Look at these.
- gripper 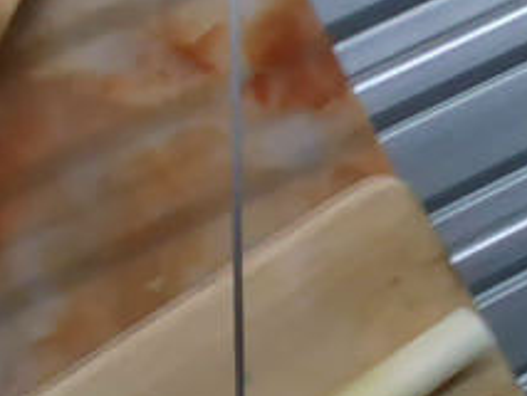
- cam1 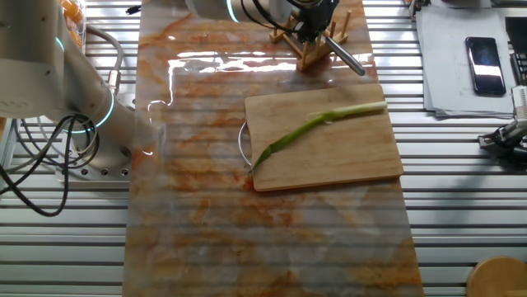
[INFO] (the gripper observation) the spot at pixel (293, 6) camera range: 42.5 cm
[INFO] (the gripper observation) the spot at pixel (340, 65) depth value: 43.2 cm
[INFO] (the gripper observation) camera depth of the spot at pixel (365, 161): 43.7 cm
